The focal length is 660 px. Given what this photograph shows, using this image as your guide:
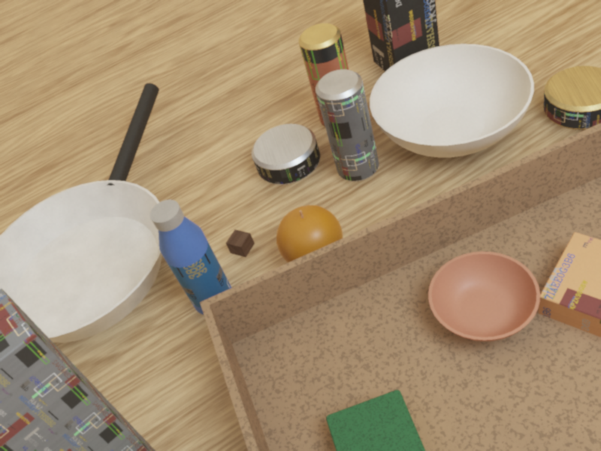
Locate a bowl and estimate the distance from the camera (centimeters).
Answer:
(451, 99), 86.3 centimeters

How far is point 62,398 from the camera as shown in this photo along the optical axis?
15.91 inches

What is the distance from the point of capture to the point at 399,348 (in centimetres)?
64.1

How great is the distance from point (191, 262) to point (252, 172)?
23.8cm

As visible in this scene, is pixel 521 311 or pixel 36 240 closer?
pixel 521 311

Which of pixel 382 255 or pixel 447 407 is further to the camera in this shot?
pixel 382 255

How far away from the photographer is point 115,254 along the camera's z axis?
82.1 cm

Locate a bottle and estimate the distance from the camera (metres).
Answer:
[188,253], 0.653 metres

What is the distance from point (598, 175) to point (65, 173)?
713 mm

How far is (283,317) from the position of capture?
2.269 ft

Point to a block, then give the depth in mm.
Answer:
(240, 243), 762 mm

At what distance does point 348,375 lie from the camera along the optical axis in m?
0.634

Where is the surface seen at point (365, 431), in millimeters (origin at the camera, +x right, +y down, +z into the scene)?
(56, 177, 566)

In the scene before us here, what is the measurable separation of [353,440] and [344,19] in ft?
2.362

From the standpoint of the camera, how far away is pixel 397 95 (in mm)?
859

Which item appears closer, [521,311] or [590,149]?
[521,311]

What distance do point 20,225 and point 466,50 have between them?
0.615 m

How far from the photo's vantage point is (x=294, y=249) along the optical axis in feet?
2.270

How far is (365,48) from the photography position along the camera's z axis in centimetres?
99.8

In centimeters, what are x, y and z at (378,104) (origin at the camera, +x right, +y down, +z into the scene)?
(9.8, -15.2, 83.0)
